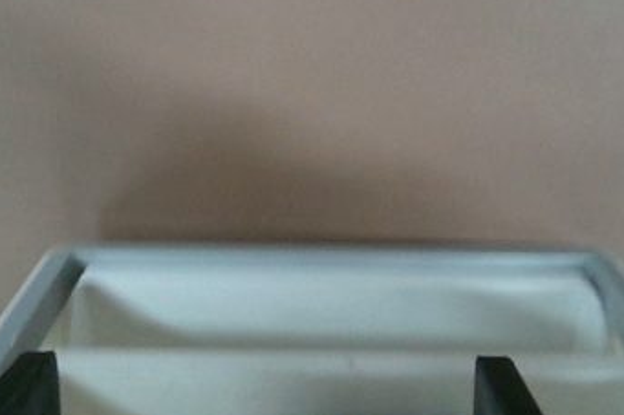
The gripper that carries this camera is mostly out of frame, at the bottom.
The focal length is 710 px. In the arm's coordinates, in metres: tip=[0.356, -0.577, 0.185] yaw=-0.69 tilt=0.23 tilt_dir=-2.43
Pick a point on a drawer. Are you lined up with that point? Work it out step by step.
Drawer: pixel (324, 264)
Where the gripper would land: (304, 134)
Gap right in the image: about 0.008 m
Gap up in the image: about -0.062 m
Image right, in the arm's axes = (cos(yaw), sin(yaw)) = (cos(-0.69), sin(-0.69)) = (0.771, -0.637)
Image up, in the arm's axes = (-sin(yaw), cos(yaw)) = (0.637, 0.771)
Move = gap right * image right + gap up * image up = 0.008 * (0.771, -0.637) + (-0.062) * (0.637, 0.771) = (-0.033, -0.053) m
Goal = tip + move = (0.356, -0.577) + (-0.033, -0.053) = (0.323, -0.630) m
Distance to move = sqrt((-0.033)^2 + (-0.053)^2) = 0.062 m
Lined up (within 0.02 m)? 0.062 >= 0.02, so no
